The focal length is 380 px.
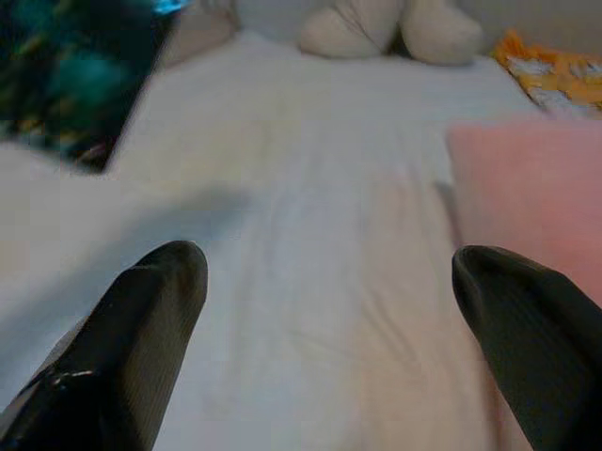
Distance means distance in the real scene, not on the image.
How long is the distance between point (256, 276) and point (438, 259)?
0.174m

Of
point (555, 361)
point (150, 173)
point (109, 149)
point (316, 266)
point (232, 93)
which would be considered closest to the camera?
point (555, 361)

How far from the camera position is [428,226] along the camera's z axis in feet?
1.334

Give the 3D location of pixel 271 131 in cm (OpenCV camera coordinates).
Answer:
(-4.2, -14.5, 60.2)

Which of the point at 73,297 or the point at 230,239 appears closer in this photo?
the point at 73,297

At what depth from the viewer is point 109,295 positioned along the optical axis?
2.78 inches

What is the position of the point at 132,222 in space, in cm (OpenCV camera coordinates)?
(-16.7, -0.1, 38.6)

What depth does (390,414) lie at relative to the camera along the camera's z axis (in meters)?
0.242

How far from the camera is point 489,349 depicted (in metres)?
0.087

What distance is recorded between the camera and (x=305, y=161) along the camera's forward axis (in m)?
0.521

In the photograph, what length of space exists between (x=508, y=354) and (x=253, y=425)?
0.197 metres

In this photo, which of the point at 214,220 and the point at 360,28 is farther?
the point at 360,28

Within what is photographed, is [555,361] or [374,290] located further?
[374,290]

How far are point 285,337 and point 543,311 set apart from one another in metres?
0.234

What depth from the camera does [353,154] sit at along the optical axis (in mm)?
544

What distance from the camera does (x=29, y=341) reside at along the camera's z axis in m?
0.272

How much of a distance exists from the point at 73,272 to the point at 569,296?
35.0 centimetres

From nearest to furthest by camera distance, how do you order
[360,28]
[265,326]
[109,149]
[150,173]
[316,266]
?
[109,149] < [265,326] < [316,266] < [150,173] < [360,28]

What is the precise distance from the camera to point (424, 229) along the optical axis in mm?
403

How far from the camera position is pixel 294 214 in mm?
414

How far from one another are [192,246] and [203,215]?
1.029ft

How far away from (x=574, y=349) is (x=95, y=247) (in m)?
0.368

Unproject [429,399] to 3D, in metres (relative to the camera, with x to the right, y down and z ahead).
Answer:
(0.086, 0.116, 0.250)
